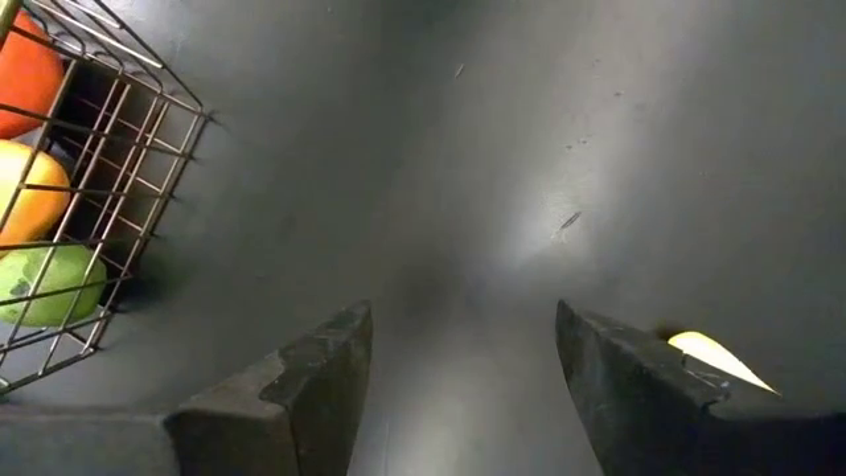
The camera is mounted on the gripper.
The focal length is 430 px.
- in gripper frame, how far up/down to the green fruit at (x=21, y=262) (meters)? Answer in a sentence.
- The gripper should go 0.024 meters down.
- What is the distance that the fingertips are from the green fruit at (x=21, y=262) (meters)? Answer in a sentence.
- That's about 0.229 meters.
